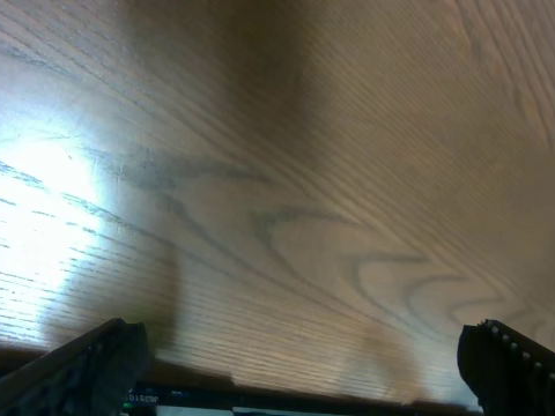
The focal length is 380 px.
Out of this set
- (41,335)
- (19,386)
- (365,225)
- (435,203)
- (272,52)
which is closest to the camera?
(19,386)

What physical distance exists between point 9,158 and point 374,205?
271 millimetres

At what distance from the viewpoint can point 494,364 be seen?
7.8 cm

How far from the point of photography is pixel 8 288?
25.7 cm

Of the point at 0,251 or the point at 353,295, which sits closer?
the point at 0,251

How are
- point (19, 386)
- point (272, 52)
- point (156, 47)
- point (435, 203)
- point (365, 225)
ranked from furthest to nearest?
1. point (435, 203)
2. point (365, 225)
3. point (272, 52)
4. point (156, 47)
5. point (19, 386)

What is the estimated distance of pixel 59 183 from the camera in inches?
9.48

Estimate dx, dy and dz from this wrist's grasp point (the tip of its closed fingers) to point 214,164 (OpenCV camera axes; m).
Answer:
(-0.051, -0.065, 0.177)

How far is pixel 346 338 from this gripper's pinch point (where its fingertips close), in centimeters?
33.6

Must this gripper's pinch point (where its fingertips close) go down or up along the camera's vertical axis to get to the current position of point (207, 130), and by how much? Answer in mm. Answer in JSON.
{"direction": "up", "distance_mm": 87}

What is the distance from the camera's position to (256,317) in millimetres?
345

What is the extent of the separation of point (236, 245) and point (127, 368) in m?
0.215

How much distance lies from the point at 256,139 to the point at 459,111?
0.197 m

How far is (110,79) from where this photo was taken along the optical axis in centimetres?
22.8

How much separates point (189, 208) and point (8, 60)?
13.1 cm

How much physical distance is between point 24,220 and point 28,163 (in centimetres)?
3.7

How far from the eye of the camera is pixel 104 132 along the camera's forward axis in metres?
0.238

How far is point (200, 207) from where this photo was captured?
0.923 feet

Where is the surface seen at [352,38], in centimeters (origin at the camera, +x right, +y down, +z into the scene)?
(5.5, -12.4, 27.0)

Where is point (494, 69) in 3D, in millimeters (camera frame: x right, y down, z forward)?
(200, -128, 330)

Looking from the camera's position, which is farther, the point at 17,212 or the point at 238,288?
the point at 238,288

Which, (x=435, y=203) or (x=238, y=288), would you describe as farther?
(x=435, y=203)

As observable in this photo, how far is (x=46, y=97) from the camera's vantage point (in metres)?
0.221

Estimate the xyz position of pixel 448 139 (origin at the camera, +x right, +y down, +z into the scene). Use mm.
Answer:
(161, -65, 343)

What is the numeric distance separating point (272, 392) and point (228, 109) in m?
0.298

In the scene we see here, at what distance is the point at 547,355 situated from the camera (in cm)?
6.5

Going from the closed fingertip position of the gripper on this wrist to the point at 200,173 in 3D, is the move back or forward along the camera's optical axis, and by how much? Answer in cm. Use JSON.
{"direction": "forward", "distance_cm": 17.6}
